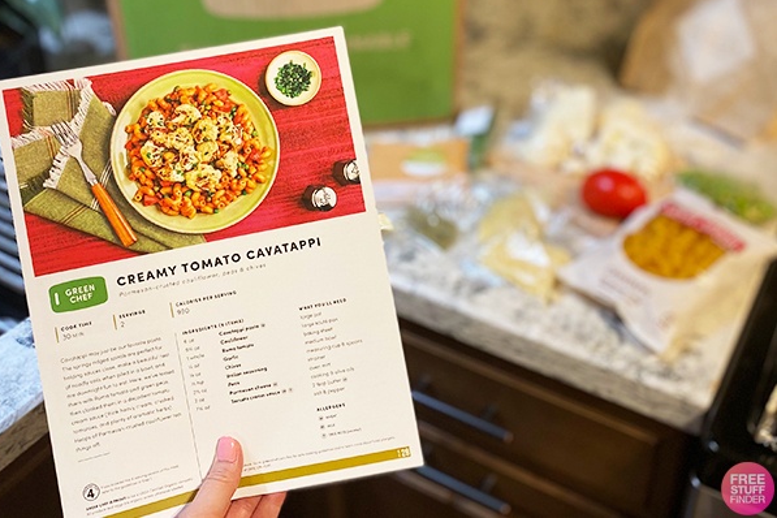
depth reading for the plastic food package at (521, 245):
134 cm.
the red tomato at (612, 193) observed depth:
139 cm.
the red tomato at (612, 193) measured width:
5 cm.
